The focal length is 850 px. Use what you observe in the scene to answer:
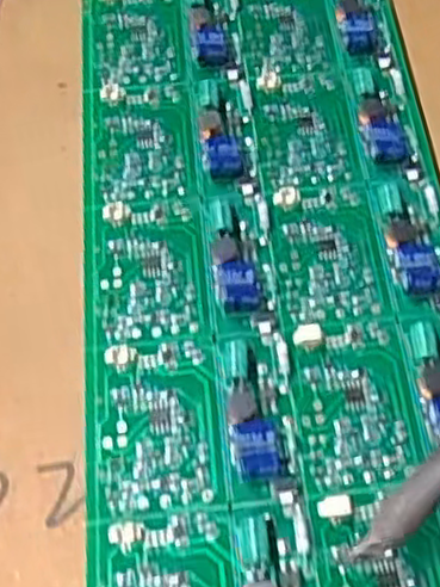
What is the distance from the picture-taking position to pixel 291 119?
0.862 ft

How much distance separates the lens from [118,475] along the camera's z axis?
21.5 cm

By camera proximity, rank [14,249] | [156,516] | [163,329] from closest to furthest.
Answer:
[156,516], [163,329], [14,249]

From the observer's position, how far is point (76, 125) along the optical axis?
27.7 centimetres

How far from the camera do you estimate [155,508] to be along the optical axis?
0.693 feet

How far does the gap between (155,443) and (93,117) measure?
4.22 inches

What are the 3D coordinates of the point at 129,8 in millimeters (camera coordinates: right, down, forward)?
(-31, -98, 287)

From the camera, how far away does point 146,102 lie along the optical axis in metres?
0.268

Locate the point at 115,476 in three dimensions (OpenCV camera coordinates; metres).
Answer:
(-0.025, 0.044, 0.215)

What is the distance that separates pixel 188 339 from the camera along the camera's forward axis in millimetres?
231

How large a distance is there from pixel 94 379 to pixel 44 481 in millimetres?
28

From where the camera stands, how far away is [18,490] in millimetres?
225

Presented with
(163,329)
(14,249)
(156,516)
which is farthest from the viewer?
(14,249)

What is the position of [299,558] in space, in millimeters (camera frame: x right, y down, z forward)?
(19, 62, 204)

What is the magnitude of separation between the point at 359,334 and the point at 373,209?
40 mm

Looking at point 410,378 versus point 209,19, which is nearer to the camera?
point 410,378

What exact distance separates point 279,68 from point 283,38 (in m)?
0.014

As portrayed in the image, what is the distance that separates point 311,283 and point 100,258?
0.197 feet

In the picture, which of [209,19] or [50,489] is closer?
[50,489]

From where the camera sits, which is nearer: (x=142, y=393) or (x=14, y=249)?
(x=142, y=393)

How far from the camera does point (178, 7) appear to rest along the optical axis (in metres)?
0.284

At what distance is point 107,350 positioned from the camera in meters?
0.226

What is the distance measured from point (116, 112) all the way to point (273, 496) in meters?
0.128
